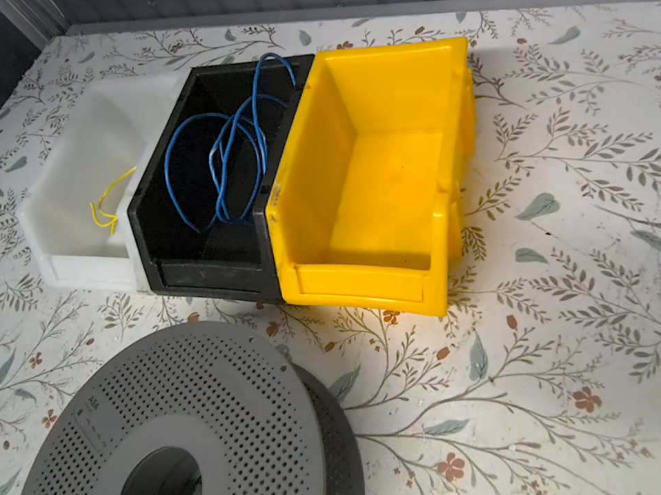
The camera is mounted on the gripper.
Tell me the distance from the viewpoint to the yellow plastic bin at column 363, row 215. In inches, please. 15.0in
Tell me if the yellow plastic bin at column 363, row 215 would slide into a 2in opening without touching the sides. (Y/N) N
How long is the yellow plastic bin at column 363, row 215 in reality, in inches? 7.1in
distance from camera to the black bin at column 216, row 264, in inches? 13.6in
